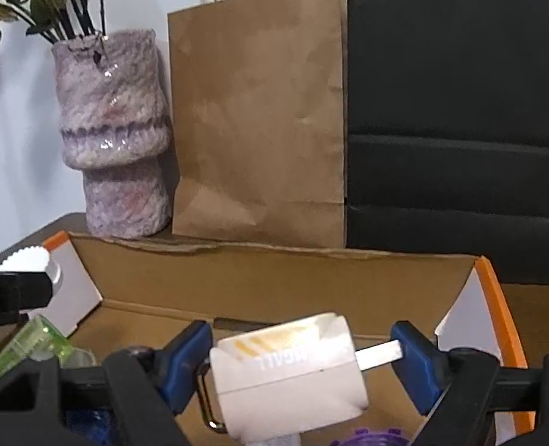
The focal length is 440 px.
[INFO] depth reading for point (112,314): 35cm
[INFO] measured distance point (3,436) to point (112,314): 32cm
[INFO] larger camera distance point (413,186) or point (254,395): point (413,186)
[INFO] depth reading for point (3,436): 5cm
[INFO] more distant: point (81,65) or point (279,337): point (81,65)
